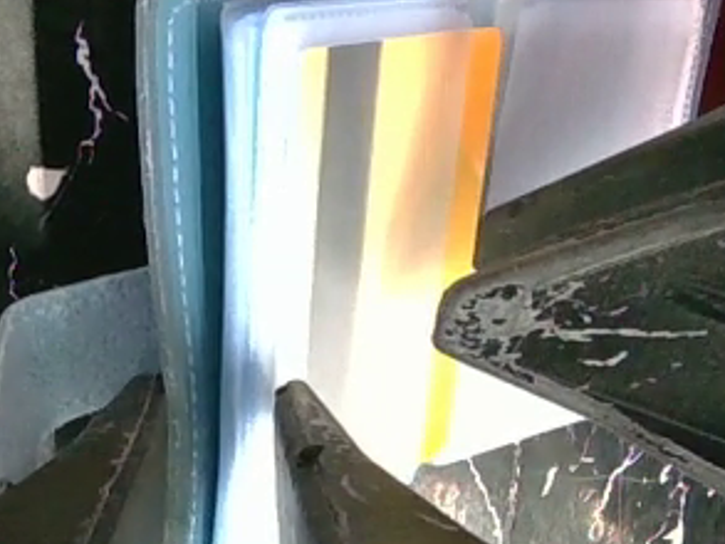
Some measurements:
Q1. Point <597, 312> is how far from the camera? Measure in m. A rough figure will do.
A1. 0.15 meters.

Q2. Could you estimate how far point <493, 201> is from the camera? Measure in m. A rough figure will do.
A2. 0.19 meters.

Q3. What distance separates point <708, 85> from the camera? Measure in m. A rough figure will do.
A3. 0.24 meters.

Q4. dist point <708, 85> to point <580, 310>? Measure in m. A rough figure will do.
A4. 0.12 meters.

